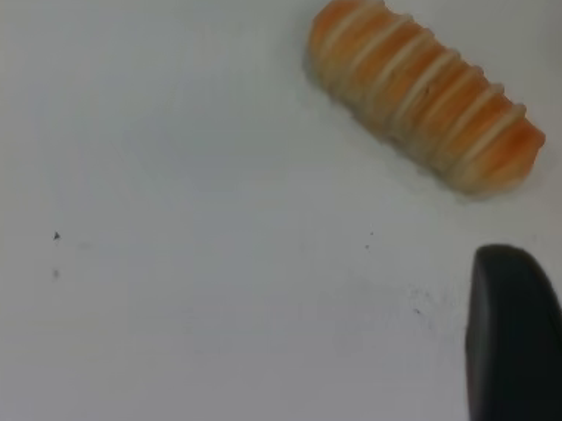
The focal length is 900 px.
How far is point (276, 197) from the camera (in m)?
0.498
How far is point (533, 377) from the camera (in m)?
0.092
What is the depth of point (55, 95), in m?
0.518
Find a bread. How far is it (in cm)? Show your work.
Location: (407, 86)
Edge pixels: (316, 18), (527, 175)
Size in pixels = sqrt((527 - 316)^2 + (175 - 18)^2) = 263 px
True size: about 14.6 cm
Distance from the camera = focal length * true size / size in pixels = 900 * 14.6 / 263 = 50.0 cm
